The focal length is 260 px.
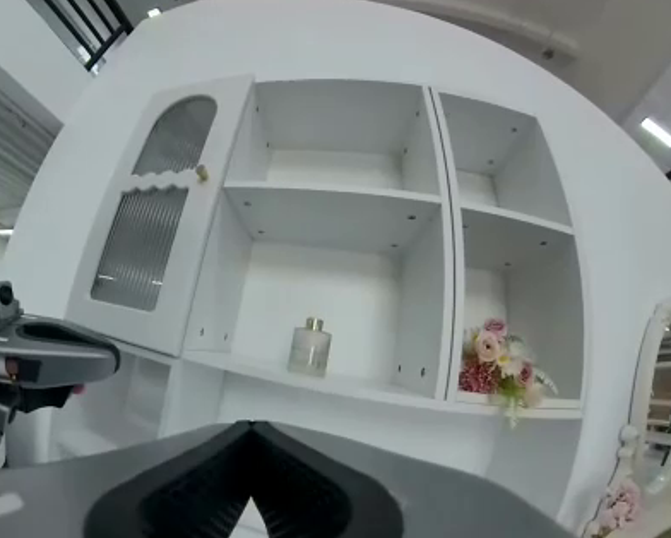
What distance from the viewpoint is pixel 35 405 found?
104 mm

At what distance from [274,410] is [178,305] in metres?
0.336

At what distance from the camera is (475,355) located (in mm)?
370

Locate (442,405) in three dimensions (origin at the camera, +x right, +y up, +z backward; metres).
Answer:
(0.157, -0.180, -0.338)

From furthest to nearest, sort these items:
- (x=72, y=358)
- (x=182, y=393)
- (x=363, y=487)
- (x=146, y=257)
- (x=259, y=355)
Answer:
(x=259, y=355) > (x=146, y=257) > (x=182, y=393) > (x=72, y=358) > (x=363, y=487)

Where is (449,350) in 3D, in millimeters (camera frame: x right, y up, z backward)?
(165, -110, -364)

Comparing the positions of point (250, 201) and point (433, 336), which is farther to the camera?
point (250, 201)

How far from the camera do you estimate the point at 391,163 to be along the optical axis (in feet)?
2.449

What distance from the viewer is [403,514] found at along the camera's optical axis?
0.153ft

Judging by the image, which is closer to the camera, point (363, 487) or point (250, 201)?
point (363, 487)

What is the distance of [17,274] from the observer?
0.576m

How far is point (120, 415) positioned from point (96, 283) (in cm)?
38.8

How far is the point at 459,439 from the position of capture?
52.4 centimetres

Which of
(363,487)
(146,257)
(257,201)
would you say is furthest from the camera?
(257,201)

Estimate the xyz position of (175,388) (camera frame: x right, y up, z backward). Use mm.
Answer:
(-241, -187, -322)

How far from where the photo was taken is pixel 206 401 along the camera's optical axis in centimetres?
43.2

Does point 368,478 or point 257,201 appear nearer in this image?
point 368,478

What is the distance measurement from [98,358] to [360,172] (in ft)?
2.406

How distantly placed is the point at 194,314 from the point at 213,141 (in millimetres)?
339

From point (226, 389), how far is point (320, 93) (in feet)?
2.409

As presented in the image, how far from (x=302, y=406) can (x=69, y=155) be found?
150.7 cm

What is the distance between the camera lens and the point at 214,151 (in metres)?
0.440

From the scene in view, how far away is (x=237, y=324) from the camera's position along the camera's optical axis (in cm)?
57.9
